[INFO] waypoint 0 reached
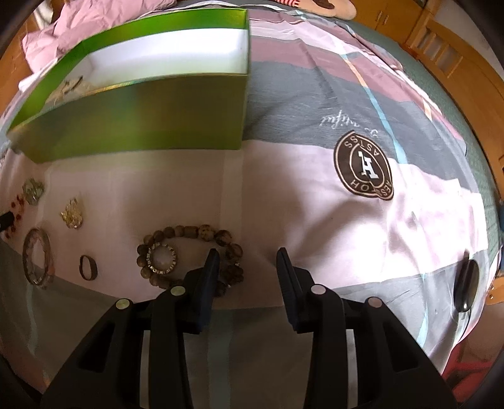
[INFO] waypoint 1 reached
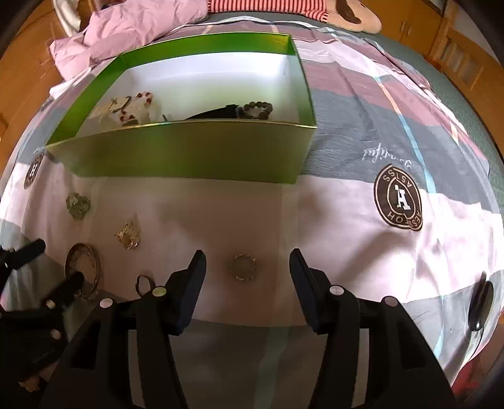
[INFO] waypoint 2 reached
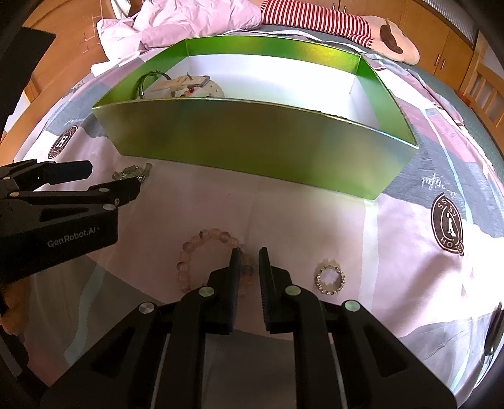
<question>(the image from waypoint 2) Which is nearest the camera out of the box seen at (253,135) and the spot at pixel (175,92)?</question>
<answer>The box seen at (253,135), I think.</answer>
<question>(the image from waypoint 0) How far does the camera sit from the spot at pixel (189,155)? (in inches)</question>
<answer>I'd estimate 5.8in.</answer>
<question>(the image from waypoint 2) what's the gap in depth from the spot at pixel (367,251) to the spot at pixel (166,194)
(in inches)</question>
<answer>Looks like 1.0in.</answer>
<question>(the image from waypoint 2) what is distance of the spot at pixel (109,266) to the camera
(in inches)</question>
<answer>Depth: 4.9in.</answer>
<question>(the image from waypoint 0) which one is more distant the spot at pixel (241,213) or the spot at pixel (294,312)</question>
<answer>The more distant is the spot at pixel (241,213).</answer>
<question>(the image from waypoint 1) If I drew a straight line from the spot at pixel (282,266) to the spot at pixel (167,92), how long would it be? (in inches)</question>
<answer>It comes to 10.8in.</answer>
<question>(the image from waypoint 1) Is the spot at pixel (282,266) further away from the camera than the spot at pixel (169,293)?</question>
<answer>Yes</answer>
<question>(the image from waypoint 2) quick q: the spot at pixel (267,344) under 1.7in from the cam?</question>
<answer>No</answer>
